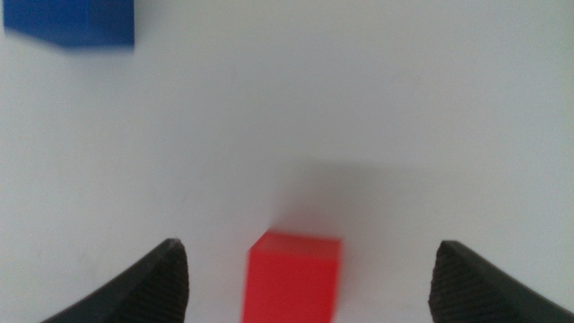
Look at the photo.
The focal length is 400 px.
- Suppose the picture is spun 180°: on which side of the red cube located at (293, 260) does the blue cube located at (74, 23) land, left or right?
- Right.
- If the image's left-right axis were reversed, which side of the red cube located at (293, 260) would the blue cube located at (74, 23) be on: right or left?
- Right.
